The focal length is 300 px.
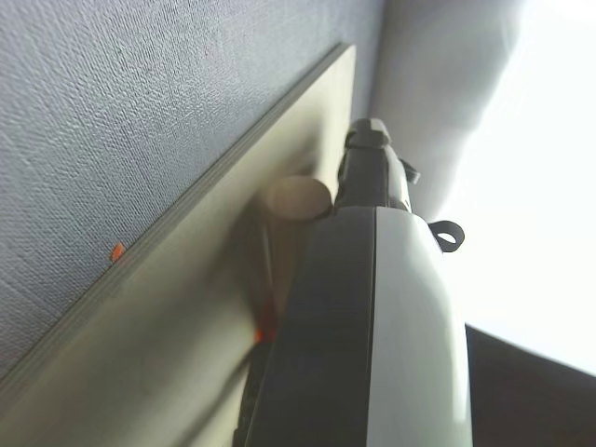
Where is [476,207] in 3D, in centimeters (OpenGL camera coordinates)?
(17.5, 3.1, -34.0)

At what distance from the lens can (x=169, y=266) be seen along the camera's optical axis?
0.085 m

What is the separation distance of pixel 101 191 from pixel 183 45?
0.133ft

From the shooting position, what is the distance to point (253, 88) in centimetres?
10.5

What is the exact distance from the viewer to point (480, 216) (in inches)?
13.71

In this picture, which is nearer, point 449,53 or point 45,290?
point 45,290

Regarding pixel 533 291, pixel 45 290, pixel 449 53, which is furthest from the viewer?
pixel 533 291

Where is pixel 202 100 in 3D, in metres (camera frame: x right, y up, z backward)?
(-0.034, 0.038, -0.085)

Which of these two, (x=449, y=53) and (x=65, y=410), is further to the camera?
(x=449, y=53)

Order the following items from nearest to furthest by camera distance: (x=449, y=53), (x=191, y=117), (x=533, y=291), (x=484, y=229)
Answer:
1. (x=191, y=117)
2. (x=449, y=53)
3. (x=484, y=229)
4. (x=533, y=291)

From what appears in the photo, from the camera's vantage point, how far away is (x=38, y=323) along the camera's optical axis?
0.198 ft

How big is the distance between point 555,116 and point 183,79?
0.972 feet

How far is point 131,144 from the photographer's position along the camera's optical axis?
0.223 feet

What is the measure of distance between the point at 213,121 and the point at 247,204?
3.3cm

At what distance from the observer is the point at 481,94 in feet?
0.804

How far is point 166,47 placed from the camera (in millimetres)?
68

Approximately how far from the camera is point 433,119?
273 mm

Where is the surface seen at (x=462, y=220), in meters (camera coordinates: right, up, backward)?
(0.168, 0.017, -0.360)

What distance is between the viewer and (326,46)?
0.150 m

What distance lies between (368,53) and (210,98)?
6.91 inches

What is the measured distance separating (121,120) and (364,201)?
0.206ft

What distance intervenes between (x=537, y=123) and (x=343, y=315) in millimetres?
291

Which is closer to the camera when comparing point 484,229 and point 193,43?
point 193,43
